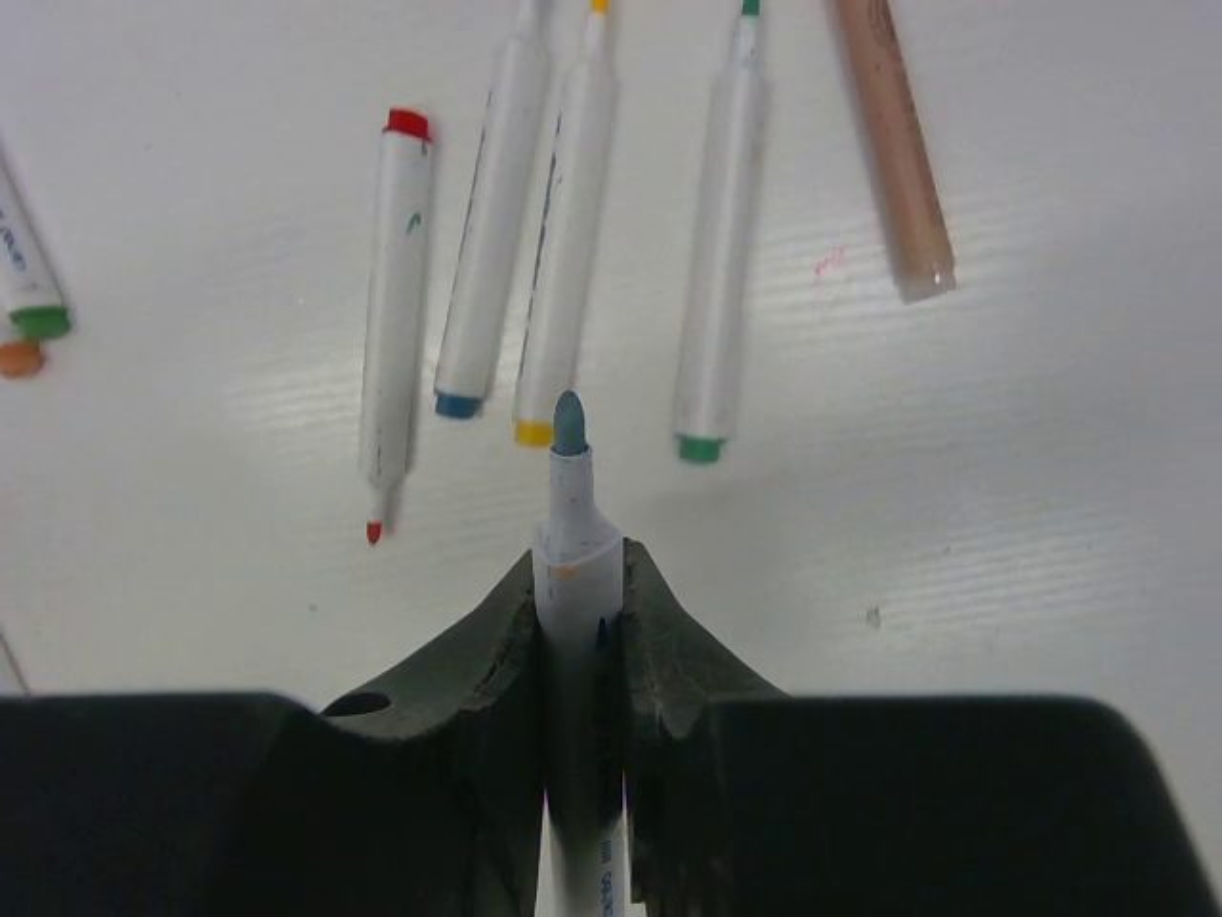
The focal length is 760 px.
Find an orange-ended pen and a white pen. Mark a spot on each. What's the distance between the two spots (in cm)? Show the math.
Orange-ended pen: pixel (902, 161), depth ≈ 17.4 cm
White pen: pixel (405, 163), depth ≈ 18.8 cm
Offset in the image plane ≈ 11.9 cm
Depth offset = 18.8 − 17.4 = 1.4 cm
Total distance = √(offset in the image plane² + depth offset²) = √(11.9² + 1.4²) = 12.0 cm
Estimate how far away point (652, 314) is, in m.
0.191
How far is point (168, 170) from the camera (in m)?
0.201
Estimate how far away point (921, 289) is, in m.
0.183
